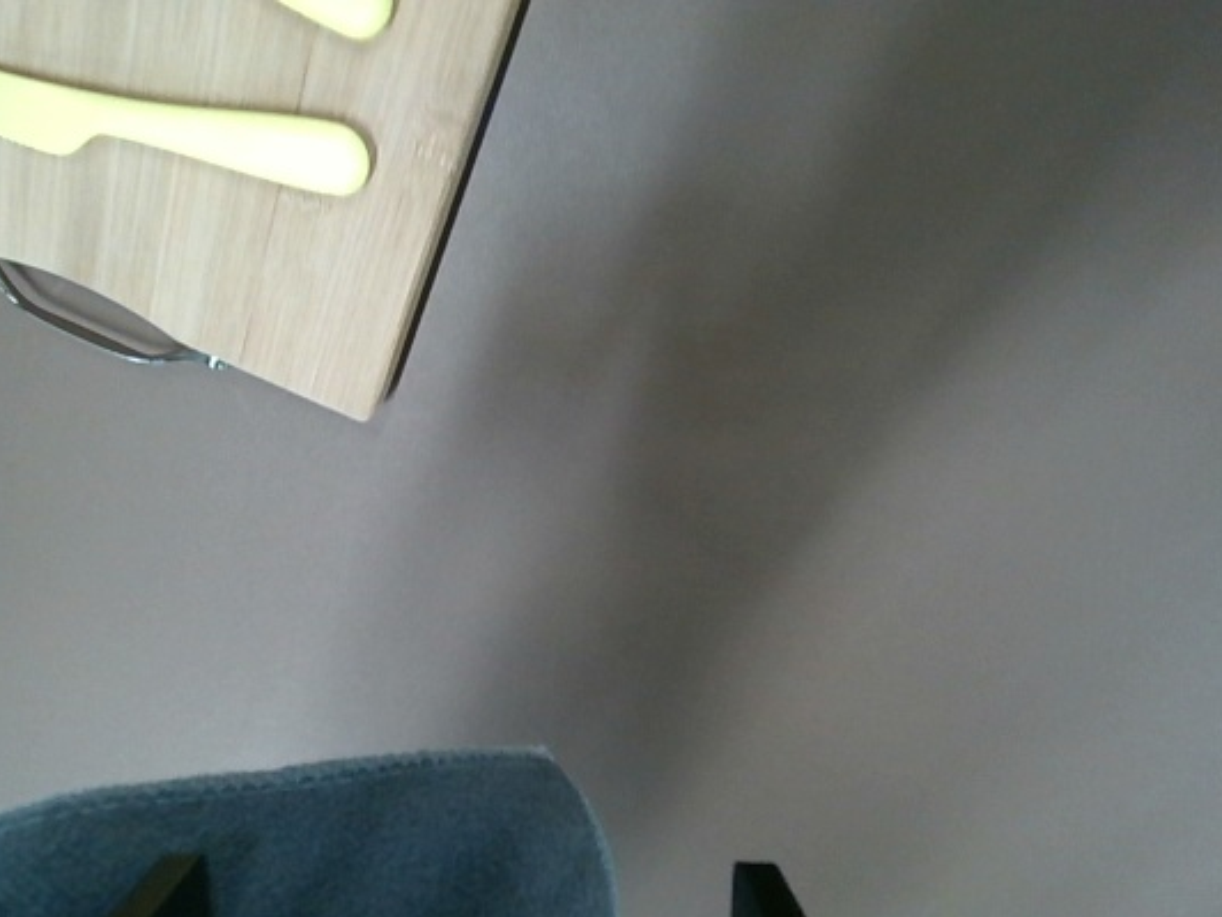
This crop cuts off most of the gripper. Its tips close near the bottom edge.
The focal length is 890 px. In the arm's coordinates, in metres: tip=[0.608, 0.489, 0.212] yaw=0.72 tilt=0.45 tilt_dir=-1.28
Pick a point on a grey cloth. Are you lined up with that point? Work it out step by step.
Grey cloth: pixel (416, 908)
Spot straight below the gripper: (482, 862)
Error right in the image ≈ -0.010 m
Error up in the image ≈ -0.003 m
Image right, in the arm's axes = (cos(yaw), sin(yaw)) = (cos(0.72), sin(0.72)) = (0.752, 0.659)
Image up, in the arm's axes = (-sin(yaw), cos(yaw)) = (-0.659, 0.752)
Move = error right · image right + error up · image up = -0.010 · (0.752, 0.659) + (-0.003) · (-0.659, 0.752) = (-0.006, -0.009) m
Goal = tip + move = (0.608, 0.489) + (-0.006, -0.009) = (0.602, 0.480) m
Length of the move = √((-0.006)² + (-0.009)²) = 0.011 m
Lined up (within 0.02 m)? 0.011 < 0.02, so yes
